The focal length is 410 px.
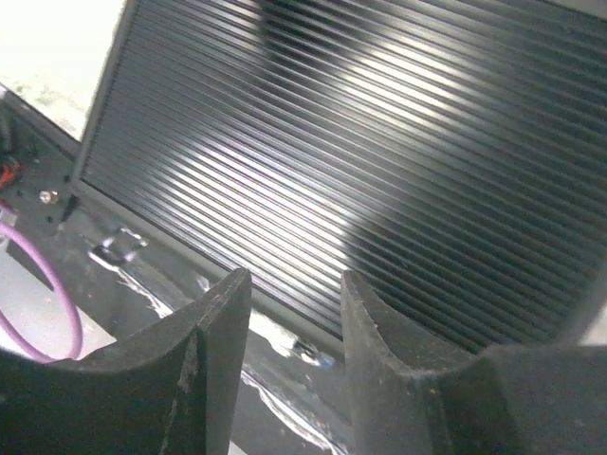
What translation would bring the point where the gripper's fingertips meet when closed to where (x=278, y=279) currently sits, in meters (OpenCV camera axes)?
(-0.010, 0.010, 0.071)

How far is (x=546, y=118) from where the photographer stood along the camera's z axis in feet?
0.564

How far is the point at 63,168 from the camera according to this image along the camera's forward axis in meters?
0.338

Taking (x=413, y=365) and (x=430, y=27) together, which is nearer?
(x=413, y=365)

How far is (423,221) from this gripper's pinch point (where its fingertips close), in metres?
0.078

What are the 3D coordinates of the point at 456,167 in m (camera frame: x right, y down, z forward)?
(0.070, -0.027, 0.186)

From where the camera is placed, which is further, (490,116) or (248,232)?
(248,232)

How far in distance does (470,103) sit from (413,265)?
7.8 cm

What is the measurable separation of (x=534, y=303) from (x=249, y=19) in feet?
0.644

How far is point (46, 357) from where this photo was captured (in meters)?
0.365

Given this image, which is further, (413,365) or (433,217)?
(433,217)

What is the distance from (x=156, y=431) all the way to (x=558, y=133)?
0.184m

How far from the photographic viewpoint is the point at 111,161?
253 mm

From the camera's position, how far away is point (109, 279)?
1.107 ft

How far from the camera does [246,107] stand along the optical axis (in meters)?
0.220

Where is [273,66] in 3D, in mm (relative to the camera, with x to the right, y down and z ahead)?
(-15, -83, 212)

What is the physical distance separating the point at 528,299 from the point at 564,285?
1.6cm

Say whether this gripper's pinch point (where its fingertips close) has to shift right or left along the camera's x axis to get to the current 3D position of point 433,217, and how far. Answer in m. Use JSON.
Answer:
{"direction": "right", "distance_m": 0.065}

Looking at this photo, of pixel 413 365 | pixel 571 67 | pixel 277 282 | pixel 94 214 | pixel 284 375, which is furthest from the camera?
pixel 94 214

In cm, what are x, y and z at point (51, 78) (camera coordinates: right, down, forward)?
(-21.3, -12.7, 34.8)

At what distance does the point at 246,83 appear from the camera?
0.218 m

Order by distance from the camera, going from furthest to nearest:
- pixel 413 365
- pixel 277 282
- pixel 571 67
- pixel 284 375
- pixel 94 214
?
pixel 94 214 > pixel 284 375 > pixel 277 282 > pixel 571 67 > pixel 413 365

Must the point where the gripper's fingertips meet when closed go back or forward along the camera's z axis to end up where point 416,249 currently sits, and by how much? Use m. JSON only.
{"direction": "forward", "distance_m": 0.046}

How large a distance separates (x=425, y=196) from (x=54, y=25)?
1.117 feet

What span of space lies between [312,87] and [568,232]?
0.442ft

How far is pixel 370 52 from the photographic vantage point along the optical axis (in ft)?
0.638

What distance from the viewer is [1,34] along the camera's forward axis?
362 mm
